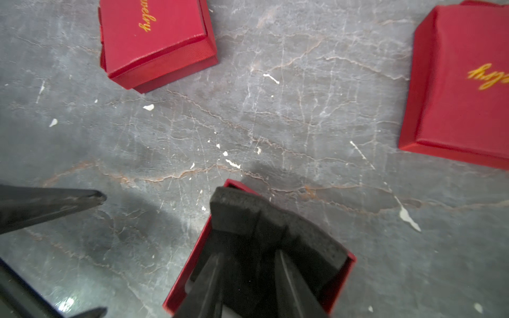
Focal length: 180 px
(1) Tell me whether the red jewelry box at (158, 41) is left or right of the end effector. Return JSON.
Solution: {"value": "left"}
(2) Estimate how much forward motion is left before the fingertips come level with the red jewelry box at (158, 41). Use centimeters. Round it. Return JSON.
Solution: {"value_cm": 9}
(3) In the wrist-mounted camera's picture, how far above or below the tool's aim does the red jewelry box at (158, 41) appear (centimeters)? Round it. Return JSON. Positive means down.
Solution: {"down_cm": -10}
